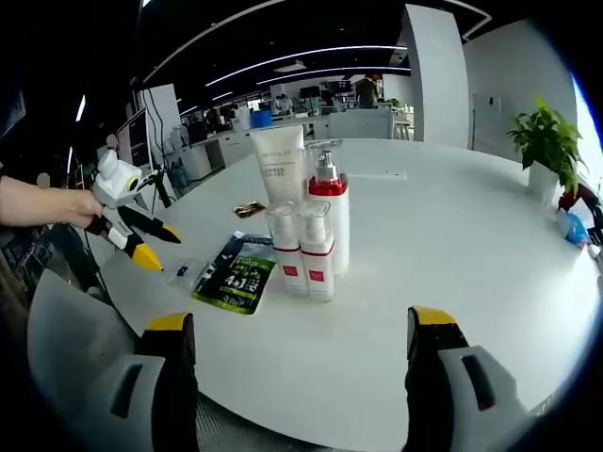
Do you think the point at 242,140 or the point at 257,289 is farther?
the point at 242,140

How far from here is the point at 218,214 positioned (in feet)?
1.508

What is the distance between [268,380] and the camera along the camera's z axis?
0.484ft

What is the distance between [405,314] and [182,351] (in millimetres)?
215

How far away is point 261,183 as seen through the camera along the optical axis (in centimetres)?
59.3

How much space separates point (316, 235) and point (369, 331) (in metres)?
0.120

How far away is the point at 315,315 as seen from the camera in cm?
20.8

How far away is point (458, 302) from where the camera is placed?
0.172 m

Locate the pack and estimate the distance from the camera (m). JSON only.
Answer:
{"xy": [236, 273], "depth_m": 0.276}

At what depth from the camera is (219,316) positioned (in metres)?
0.220

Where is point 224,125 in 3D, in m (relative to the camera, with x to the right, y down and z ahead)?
(-1.698, -2.240, 3.827)

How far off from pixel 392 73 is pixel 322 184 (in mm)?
5965

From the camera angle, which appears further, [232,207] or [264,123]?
[264,123]

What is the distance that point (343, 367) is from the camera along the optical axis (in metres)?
0.151

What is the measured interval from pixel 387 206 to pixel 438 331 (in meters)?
0.346

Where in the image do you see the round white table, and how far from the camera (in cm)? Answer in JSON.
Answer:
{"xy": [452, 235], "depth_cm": 27.0}

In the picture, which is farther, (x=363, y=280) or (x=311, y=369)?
(x=363, y=280)

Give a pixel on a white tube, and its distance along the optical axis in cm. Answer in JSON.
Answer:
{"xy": [280, 169], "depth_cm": 20.2}

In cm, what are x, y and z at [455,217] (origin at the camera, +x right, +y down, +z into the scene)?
(31.3, -1.7, 31.0)

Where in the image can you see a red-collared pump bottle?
(334, 210)

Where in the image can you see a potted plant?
(546,146)

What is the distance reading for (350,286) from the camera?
0.235 meters
